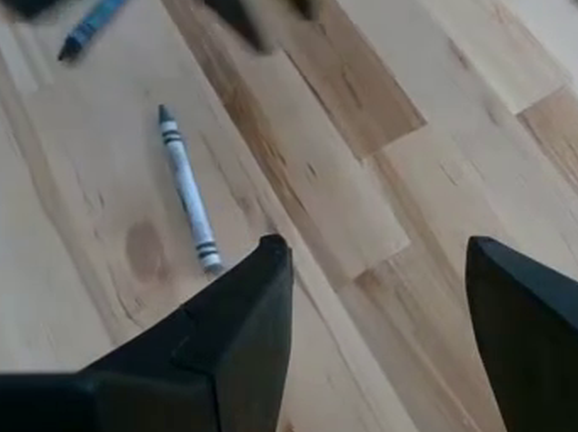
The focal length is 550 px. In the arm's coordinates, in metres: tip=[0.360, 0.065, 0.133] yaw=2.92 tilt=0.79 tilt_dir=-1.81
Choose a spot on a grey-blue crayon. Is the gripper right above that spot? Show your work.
Grey-blue crayon: pixel (169, 132)
Going straight down, the gripper lands at: (355, 345)
Gap right in the picture ~ -0.092 m
Gap up in the picture ~ 0.101 m
Picture right, in the arm's axes = (cos(yaw), sin(yaw)) = (cos(2.92), sin(2.92)) = (-0.976, 0.220)
Picture up, in the arm's axes = (-sin(yaw), cos(yaw)) = (-0.220, -0.976)
Move = gap right * picture right + gap up * picture up = -0.092 * (-0.976, 0.220) + 0.101 * (-0.220, -0.976) = (0.068, -0.119) m
Target = tip + move = (0.360, 0.065) + (0.068, -0.119) = (0.428, -0.054) m
Distance to move = sqrt(0.068**2 + (-0.119)**2) = 0.137 m
Lined up (within 0.02 m)? 0.137 >= 0.02, so no
